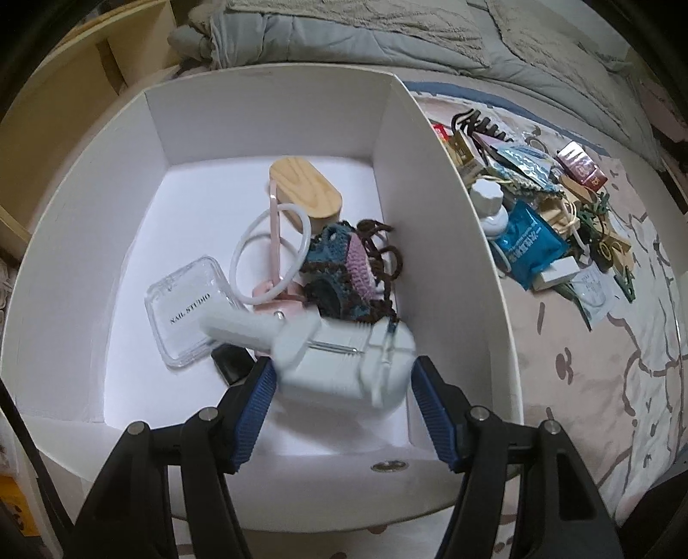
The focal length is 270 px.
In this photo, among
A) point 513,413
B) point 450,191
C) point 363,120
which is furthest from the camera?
point 363,120

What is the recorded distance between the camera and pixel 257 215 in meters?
0.21

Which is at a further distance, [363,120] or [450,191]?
[363,120]

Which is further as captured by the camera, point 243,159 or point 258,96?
point 243,159

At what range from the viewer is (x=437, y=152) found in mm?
128

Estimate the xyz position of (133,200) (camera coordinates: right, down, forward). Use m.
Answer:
(-0.195, -0.089, 0.180)

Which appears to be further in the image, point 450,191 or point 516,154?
point 516,154

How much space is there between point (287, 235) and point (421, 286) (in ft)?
0.37

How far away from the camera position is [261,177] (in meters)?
0.23

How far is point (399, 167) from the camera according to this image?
0.603 feet

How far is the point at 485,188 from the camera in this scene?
17.0cm

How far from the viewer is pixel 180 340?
160 millimetres

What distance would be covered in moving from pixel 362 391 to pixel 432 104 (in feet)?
1.27

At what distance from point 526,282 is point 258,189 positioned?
10.22 inches

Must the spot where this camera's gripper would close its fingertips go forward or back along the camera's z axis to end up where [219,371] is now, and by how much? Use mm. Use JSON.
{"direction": "forward", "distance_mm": 31}

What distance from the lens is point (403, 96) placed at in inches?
6.30

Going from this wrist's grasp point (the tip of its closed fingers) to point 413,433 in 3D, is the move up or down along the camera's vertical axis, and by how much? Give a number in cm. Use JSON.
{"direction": "down", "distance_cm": 5.5}

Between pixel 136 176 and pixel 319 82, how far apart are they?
0.19 m

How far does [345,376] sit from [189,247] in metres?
0.18

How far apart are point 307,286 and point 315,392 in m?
0.08

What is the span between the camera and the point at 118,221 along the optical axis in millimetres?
162

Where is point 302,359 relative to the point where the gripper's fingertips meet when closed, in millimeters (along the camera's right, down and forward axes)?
(-15, -10, -29)

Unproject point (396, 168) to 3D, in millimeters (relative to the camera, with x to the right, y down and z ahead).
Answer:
(44, -101, 192)

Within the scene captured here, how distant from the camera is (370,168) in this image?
249mm

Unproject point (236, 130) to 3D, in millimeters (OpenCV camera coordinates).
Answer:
(-104, -164, 211)

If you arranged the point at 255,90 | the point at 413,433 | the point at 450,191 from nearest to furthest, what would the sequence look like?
the point at 450,191 → the point at 413,433 → the point at 255,90

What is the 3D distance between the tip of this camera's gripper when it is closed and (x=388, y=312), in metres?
0.06
